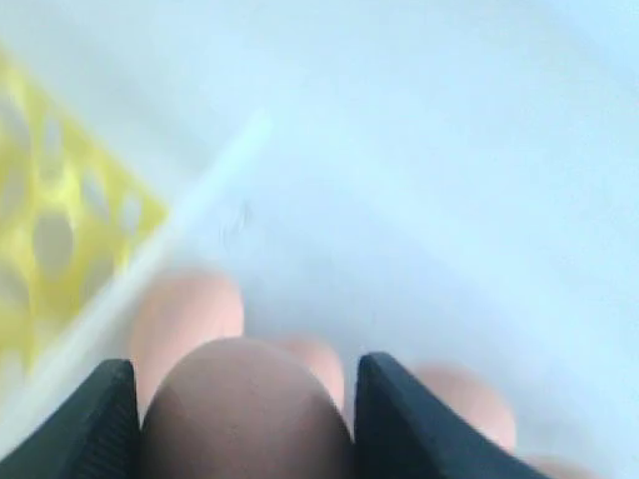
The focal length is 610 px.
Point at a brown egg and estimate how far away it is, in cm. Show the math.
Position in the image: (248, 462)
Edge pixels: (141, 447), (352, 447)
Size in the image = 352 - 141 = 211 px
Real size: about 3.8 cm
Distance = focal length * real size / size in the image = 610 * 3.8 / 211 = 11.0 cm
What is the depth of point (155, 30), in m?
0.310
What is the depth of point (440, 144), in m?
0.330
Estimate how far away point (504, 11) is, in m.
0.369
